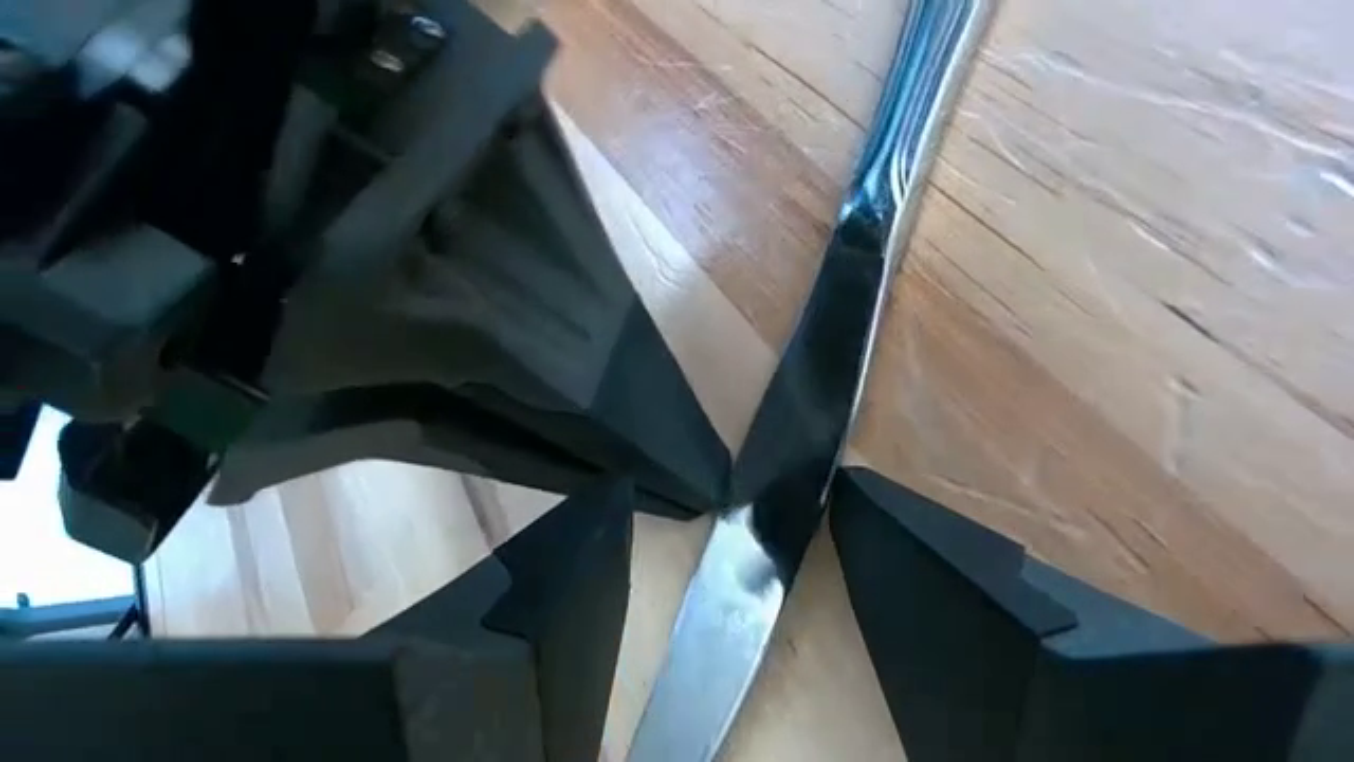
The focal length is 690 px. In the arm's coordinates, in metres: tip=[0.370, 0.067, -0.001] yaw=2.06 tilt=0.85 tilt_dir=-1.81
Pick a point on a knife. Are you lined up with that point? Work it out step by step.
Knife: pixel (804, 424)
Where the gripper would land if lowered vertically: (780, 502)
Offset right in the image ≈ 0.005 m
Offset up in the image ≈ 0.013 m
Image right, in the arm's axes = (cos(yaw), sin(yaw)) = (cos(2.06), sin(2.06)) = (-0.470, 0.883)
Image up, in the arm's axes = (-sin(yaw), cos(yaw)) = (-0.883, -0.470)
Move = offset right * image right + offset up * image up = 0.005 * (-0.470, 0.883) + 0.013 * (-0.883, -0.470) = (-0.014, -0.002) m
Goal = tip + move = (0.370, 0.067) + (-0.014, -0.002) = (0.356, 0.065) m
Length of the move = sqrt((-0.014)^2 + (-0.002)^2) = 0.014 m
Lined up (within 0.02 m)? 0.014 < 0.02, so yes
